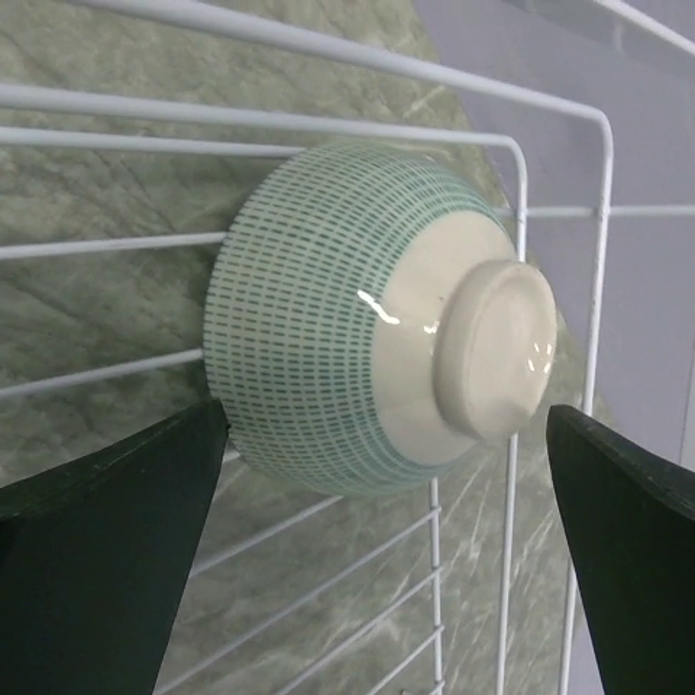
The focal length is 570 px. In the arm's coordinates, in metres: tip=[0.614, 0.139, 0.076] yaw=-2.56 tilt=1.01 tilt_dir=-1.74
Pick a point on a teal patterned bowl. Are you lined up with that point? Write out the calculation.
Teal patterned bowl: at (380, 332)
Spot straight below the gripper: (381, 414)
Offset right in the picture ~ -0.004 m
Offset up in the picture ~ 0.023 m
Picture right, in the arm's axes = (cos(yaw), sin(yaw)) = (cos(-2.56), sin(-2.56)) = (-0.836, -0.549)
Picture up, in the arm's axes = (-sin(yaw), cos(yaw)) = (0.549, -0.836)
Move = offset right * picture right + offset up * picture up = -0.004 * (-0.836, -0.549) + 0.023 * (0.549, -0.836) = (0.016, -0.017) m
New position = tip + move = (0.614, 0.139) + (0.016, -0.017) = (0.630, 0.122) m
Length of the move = sqrt(0.016**2 + (-0.017)**2) = 0.023 m
Lined up (within 0.02 m)? 0.023 >= 0.02, so no
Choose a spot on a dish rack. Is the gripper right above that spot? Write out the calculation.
Dish rack: at (238, 25)
Spot straight below the gripper: (381, 414)
Offset right in the picture ~ -0.002 m
Offset up in the picture ~ 0.106 m
Picture right, in the arm's axes = (cos(yaw), sin(yaw)) = (cos(-2.56), sin(-2.56)) = (-0.836, -0.549)
Picture up, in the arm's axes = (-sin(yaw), cos(yaw)) = (0.549, -0.836)
Move = offset right * picture right + offset up * picture up = -0.002 * (-0.836, -0.549) + 0.106 * (0.549, -0.836) = (0.060, -0.088) m
New position = tip + move = (0.614, 0.139) + (0.060, -0.088) = (0.674, 0.051) m
Length of the move = sqrt(0.060**2 + (-0.088)**2) = 0.107 m
Lined up (within 0.02 m)? 0.107 >= 0.02, so no
